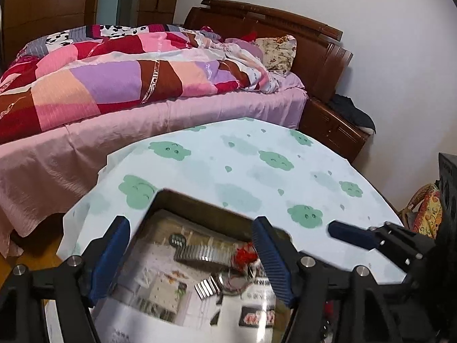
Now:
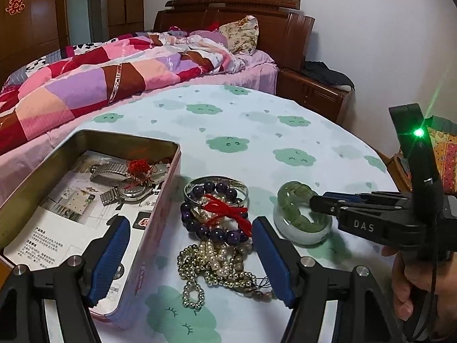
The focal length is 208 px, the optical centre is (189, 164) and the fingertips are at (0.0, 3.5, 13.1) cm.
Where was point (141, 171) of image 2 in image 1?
[246, 262]
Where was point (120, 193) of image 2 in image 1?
[218, 283]
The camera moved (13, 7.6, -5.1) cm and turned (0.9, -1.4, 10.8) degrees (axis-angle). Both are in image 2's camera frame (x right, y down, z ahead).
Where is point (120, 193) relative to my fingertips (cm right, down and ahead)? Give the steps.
In image 1: (218, 283)
Lens distortion: too large to triangulate
Depth by eye ≈ 21.5 cm
Right of the camera ≈ -7.6 cm
Down from the camera ≈ 3.1 cm
Offset = (right, down, depth) − fingertips = (-7.6, 3.1, 21.5) − (0.0, 3.5, 13.1) = (-7.6, -0.4, 8.4) cm
Is that point where the fingertips would close? no
